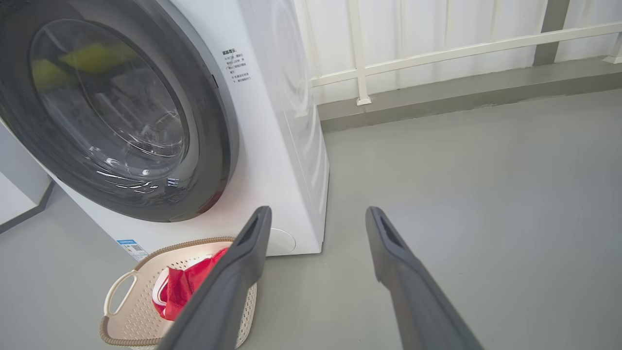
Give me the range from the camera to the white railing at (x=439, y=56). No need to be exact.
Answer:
97 cm
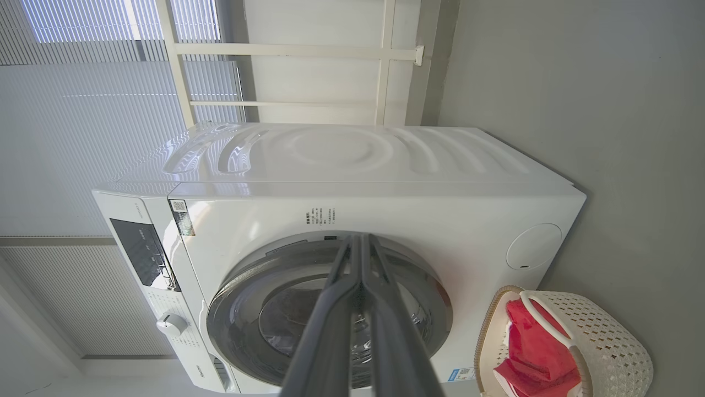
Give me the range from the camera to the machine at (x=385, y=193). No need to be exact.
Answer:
40 cm
